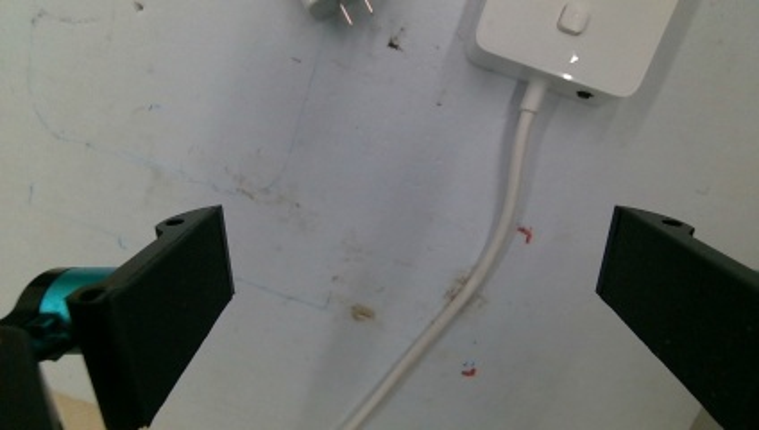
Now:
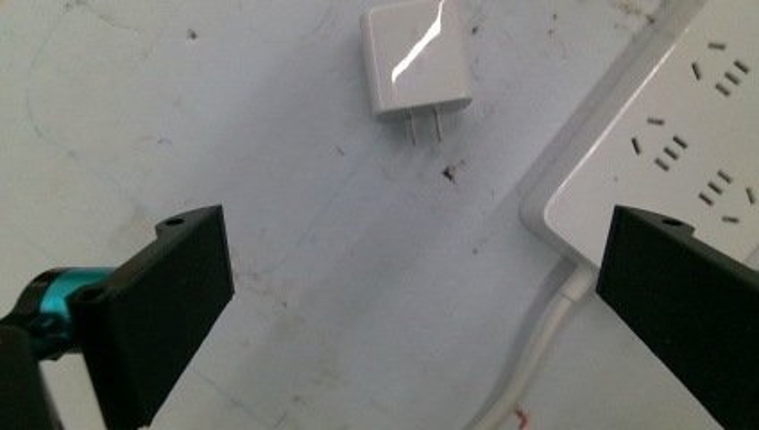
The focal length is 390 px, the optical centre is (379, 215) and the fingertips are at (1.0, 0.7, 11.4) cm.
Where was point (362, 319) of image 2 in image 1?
[364, 196]
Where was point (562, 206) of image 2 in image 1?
[492, 26]
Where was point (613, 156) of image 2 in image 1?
out of view
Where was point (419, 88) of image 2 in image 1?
out of view
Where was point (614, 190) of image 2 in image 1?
out of view
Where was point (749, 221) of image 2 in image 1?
out of view
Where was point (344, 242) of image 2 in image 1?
[327, 136]
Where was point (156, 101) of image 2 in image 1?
[134, 75]
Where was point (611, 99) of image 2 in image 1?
out of view
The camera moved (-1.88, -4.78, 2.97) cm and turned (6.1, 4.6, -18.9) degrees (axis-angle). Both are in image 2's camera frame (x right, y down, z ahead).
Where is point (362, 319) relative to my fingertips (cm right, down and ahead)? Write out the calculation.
Same point in image 1: (364, 196)
Lens distortion: small
Without the rotation = (364, 196) rotated by (-6.1, -4.6, 18.9) degrees = (333, 228)
Shift in y = 228 - 319 = -91 px
Pixels from centre = 228 - 215 = 13 px
Depth = (focal length * move down - pixels from centre * move ahead) / shift = (390 * (-4.78) - 13 * 2.97) / (-91) = (-1864.2 - 38.61) / (-91) = -1902.81 / (-91) = 20.9 cm
Right of the camera = (x - centre x) * depth / focal length = (362 - 379) * 20.9 / 390 = -0.9 cm
Down from the camera = (y - centre y) * depth / focal length = (319 - 215) * 20.9 / 390 = 5.6 cm
Offset = (right, down, depth) - fingertips = (-0.9, 5.6, 20.9) - (1.0, 0.7, 11.4) = (-1.9, 4.9, 9.5) cm
Would closing now pinch that exact spot? no
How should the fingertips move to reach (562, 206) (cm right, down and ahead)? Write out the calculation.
Same point in image 1: (492, 26)
Lens distortion: small
Without the rotation = (492, 26) rotated by (-6.1, -4.6, 18.9) degrees = (500, 116)
Shift in y = 116 - 206 = -90 px
Pixels from centre = 116 - 215 = -99 px
Depth = (focal length * move down - pixels from centre * move ahead) / shift = (390 * (-4.78) - (-99) * 2.97) / (-90) = (-1864.2 - (-294.03)) / (-90) = -1570.17 / (-90) = 17.4 cm
Right of the camera = (x - centre x) * depth / focal length = (562 - 379) * 17.4 / 390 = 8.2 cm
Down from the camera = (y - centre y) * depth / focal length = (206 - 215) * 17.4 / 390 = -0.4 cm
Offset = (right, down, depth) - fingertips = (8.2, -0.4, 17.4) - (1.0, 0.7, 11.4) = (7.2, -1.1, 6.0) cm
Would closing now pinch that exact spot? no
